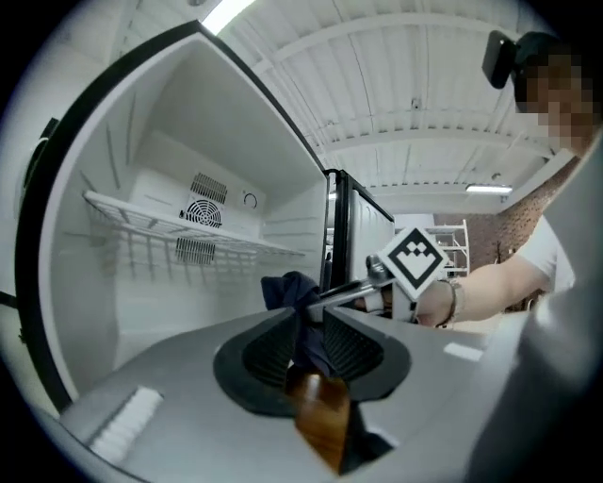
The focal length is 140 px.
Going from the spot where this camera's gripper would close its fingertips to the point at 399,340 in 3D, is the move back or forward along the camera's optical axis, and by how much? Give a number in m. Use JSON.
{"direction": "back", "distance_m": 0.055}

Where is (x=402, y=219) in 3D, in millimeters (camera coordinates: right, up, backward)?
(2521, 477, -3254)

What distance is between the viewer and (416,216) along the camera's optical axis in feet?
10.189

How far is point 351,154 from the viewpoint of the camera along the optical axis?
2.243 m

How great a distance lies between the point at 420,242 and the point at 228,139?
349 millimetres

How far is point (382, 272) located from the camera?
0.492 feet

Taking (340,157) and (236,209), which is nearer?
(236,209)

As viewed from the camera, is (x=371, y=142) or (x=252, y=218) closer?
(x=252, y=218)

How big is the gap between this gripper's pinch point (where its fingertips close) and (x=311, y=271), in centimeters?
21.2

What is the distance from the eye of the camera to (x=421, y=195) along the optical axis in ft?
9.165

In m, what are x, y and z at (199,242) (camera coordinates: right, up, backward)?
(-0.231, -0.011, -0.271)

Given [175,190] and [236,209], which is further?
[236,209]

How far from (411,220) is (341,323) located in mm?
4106

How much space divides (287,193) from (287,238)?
130 millimetres

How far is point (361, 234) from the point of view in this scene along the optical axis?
367 millimetres

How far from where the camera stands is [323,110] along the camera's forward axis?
1.519 metres

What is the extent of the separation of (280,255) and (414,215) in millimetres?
4049

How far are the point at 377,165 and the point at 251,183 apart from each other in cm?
284.0

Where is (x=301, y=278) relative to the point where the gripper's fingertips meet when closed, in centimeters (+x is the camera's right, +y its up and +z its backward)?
(-1.4, -0.6, -9.3)

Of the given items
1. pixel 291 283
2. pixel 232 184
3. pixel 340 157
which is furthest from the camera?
pixel 340 157

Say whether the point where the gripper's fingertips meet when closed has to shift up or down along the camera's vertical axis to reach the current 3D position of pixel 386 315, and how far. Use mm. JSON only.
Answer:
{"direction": "down", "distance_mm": 38}

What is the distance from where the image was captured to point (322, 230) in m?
0.330

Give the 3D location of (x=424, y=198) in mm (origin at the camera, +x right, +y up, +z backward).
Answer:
(2881, 947, -2795)

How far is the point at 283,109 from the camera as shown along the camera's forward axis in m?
0.191

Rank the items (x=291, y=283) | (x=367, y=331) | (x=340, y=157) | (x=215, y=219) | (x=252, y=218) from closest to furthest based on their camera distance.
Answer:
(x=367, y=331) < (x=291, y=283) < (x=215, y=219) < (x=252, y=218) < (x=340, y=157)

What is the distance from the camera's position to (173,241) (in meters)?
0.223

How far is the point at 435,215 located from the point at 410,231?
429.1 cm
